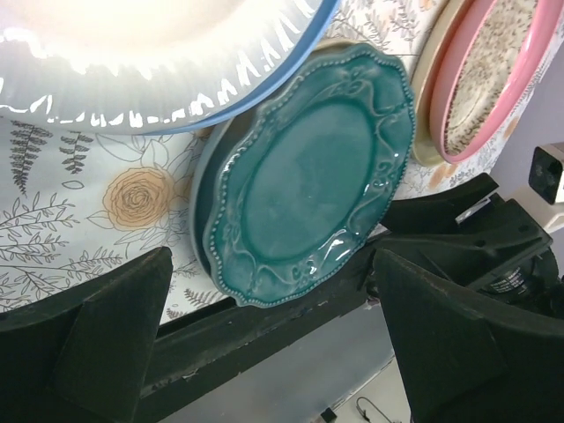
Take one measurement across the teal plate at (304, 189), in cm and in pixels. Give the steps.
True span ≈ 19.1 cm
Opposite edges: (231, 296), (390, 56)
Span in pixels = √((390 - 231)² + (296 - 56)²) = 288 px
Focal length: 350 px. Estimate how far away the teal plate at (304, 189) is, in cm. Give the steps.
Distance from the camera = focal length × true span / span in pixels = 350 × 19.1 / 288 = 23.2 cm
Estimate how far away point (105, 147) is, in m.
0.167
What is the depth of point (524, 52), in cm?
36.7
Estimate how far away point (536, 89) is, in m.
0.584
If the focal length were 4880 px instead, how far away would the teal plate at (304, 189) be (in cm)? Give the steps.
Distance from the camera = focal length × true span / span in pixels = 4880 × 19.1 / 288 = 323.6 cm
